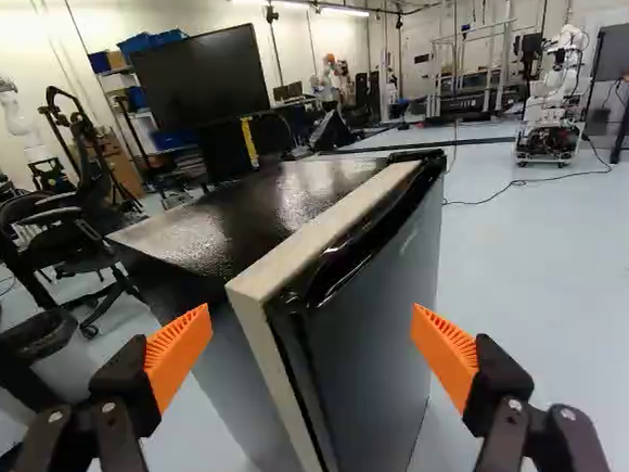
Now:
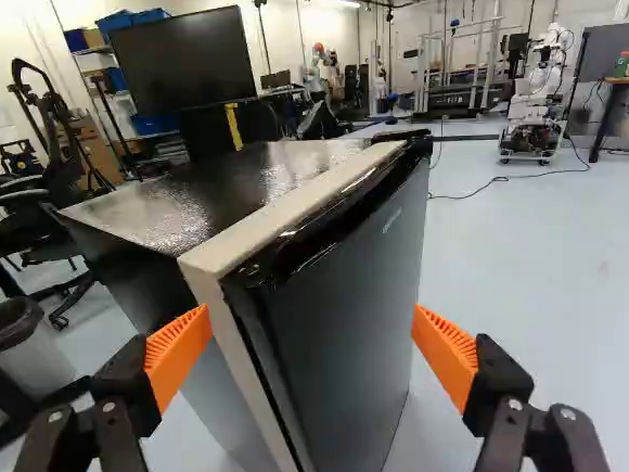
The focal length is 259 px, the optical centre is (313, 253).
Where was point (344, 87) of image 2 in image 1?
[355, 94]
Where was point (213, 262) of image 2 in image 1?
[257, 289]
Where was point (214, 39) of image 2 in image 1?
[229, 57]
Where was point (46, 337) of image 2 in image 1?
[78, 346]
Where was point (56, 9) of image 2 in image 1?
[81, 33]
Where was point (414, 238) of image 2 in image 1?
[431, 252]
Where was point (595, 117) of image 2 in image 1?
[615, 117]
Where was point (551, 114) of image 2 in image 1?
[568, 116]
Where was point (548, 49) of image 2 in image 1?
[562, 51]
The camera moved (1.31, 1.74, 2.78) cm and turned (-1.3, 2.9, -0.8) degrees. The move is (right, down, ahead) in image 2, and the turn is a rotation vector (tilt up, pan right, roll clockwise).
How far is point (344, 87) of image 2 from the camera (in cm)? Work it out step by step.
In image 1: (355, 94)
Lens distortion: small
Corrected for the turn = (355, 94) rotated by (1.3, -2.9, 0.8) degrees = (344, 87)
Disparity in x = 344 − 344 = 0 px, too small to triangulate
Depth by eye ≈ 739.8 cm
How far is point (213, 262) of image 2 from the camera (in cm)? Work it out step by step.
In image 1: (257, 289)
Lens distortion: small
Corrected for the turn = (257, 289) rotated by (1.3, -2.9, 0.8) degrees = (243, 283)
Disparity in x = 243 − 213 = 30 px
Pixels from centre = 243 − 313 = -70 px
Depth = (focal length × move right − pixels from centre × move ahead) / disparity = (259 × 1.31 − (-70) × 2.78) / 30 = (339.29 − (-194.6)) / 30 = 533.89 / 30 = 17.8 cm
